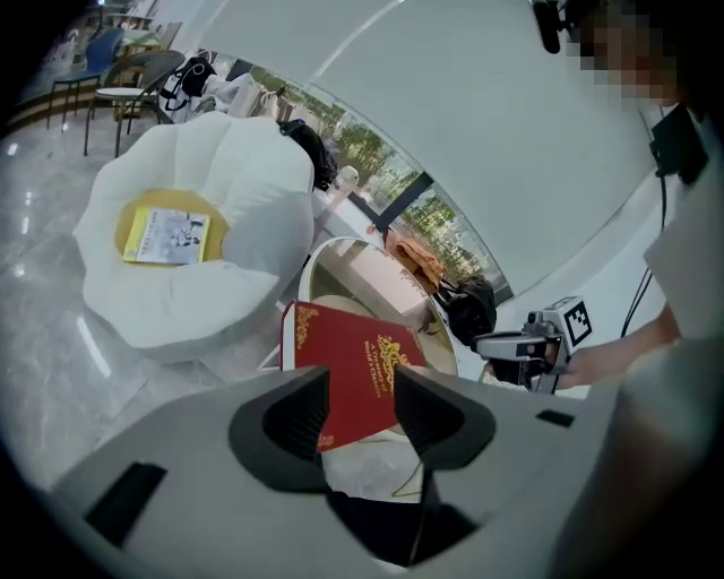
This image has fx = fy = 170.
Where in the image do you see a book, and how far from the camera (in mm)?
(352, 363), 201 mm
